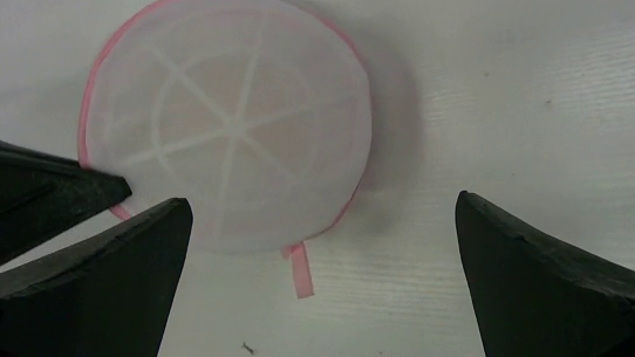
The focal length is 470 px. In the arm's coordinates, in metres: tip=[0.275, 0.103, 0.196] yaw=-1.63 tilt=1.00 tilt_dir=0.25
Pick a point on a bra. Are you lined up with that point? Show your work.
Bra: pixel (213, 111)
Where the gripper would land, going straight down: (445, 184)
Error right in the picture: about -0.105 m
Error up in the picture: about 0.045 m
Picture right, in the arm's axes = (cos(yaw), sin(yaw)) = (cos(-1.63), sin(-1.63)) = (-0.059, -0.998)
Picture up, in the arm's axes = (-sin(yaw), cos(yaw)) = (0.998, -0.059)
Move = error right * picture right + error up * picture up = -0.105 * (-0.059, -0.998) + 0.045 * (0.998, -0.059) = (0.051, 0.102) m
Goal = tip + move = (0.275, 0.103) + (0.051, 0.102) = (0.326, 0.205) m
Length of the move = sqrt(0.051^2 + 0.102^2) = 0.114 m
Lined up (within 0.02 m)? 0.114 >= 0.02, so no
